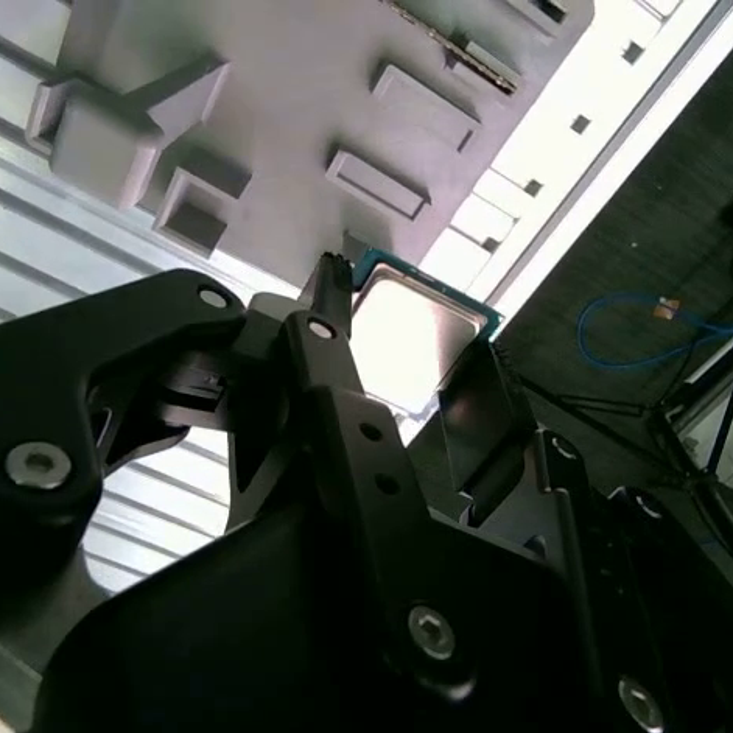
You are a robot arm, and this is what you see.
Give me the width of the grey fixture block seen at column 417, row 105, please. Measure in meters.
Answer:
0.018m
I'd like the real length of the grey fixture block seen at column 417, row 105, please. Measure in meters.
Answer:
0.055m
